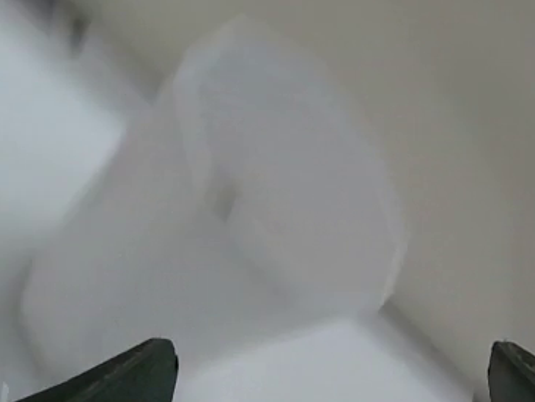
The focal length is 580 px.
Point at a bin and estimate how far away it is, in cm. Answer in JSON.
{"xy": [170, 267], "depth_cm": 35.6}
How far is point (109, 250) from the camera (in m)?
0.386
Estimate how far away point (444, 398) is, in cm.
100.7
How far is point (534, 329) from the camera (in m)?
0.952
